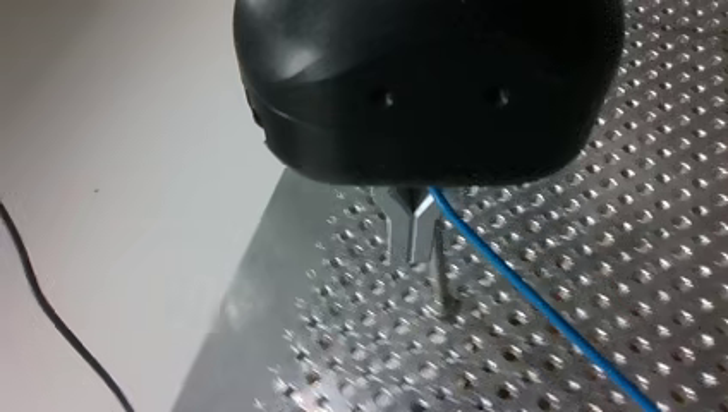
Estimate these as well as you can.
The camera sees the thin post at pixel column 440, row 275 at a depth of 0.280 metres.
The camera sees point column 78, row 380 at a depth of 0.316 metres.
The camera sees point column 4, row 52 at a depth of 0.523 metres.
The camera sees point column 35, row 268 at a depth of 0.367 metres.
The camera sees point column 351, row 239 at a depth of 0.333 metres.
The camera sees point column 313, row 280 at a depth of 0.322 metres.
